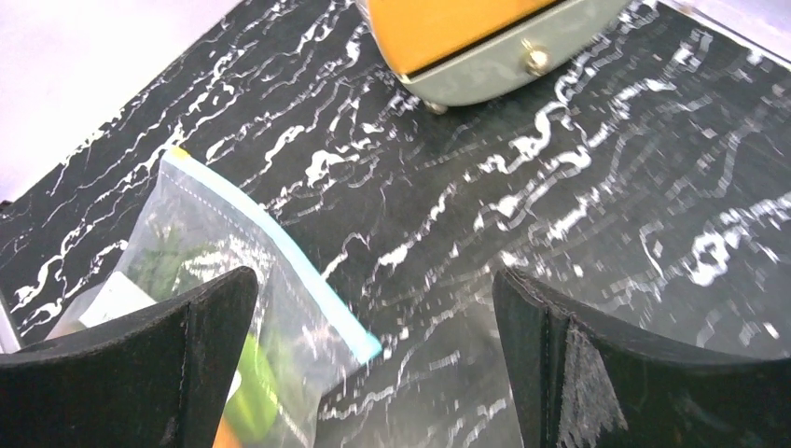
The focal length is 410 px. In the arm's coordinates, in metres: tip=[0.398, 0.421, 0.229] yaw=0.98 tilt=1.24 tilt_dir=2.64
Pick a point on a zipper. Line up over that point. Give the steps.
Zipper: at (298, 254)
Spot straight below the gripper: (437, 332)
Offset right in the image ≈ -0.086 m
Offset up in the image ≈ 0.047 m
Image right, in the arm's axes = (cos(yaw), sin(yaw)) = (cos(0.98), sin(0.98)) = (0.557, 0.830)
Image up, in the arm's axes = (-sin(yaw), cos(yaw)) = (-0.830, 0.557)
Move = offset right × image right + offset up × image up = -0.086 × (0.557, 0.830) + 0.047 × (-0.830, 0.557) = (-0.087, -0.045) m
New position = tip + move = (0.398, 0.421) + (-0.087, -0.045) = (0.311, 0.376) m
Distance to move = √((-0.087)² + (-0.045)²) = 0.098 m
Lined up already (within 0.02 m)? 0.098 ≥ 0.02, so no
